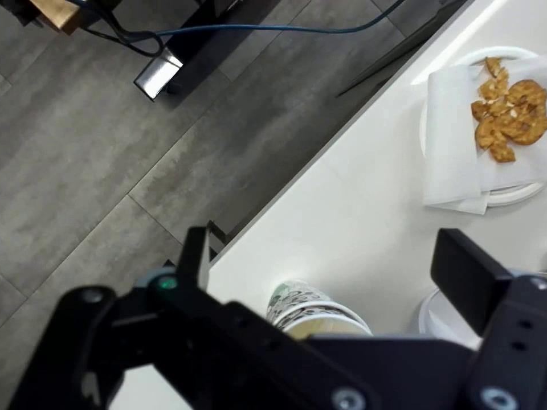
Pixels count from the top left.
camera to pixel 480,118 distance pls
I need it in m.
0.415 m
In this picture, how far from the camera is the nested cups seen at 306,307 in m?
0.317 m
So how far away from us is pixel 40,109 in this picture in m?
1.205 m
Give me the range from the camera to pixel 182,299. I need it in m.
0.106 m
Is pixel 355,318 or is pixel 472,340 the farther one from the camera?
pixel 472,340
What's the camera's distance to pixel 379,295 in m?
0.440 m
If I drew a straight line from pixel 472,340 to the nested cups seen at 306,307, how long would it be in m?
0.230 m
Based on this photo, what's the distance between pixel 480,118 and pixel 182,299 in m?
0.394 m
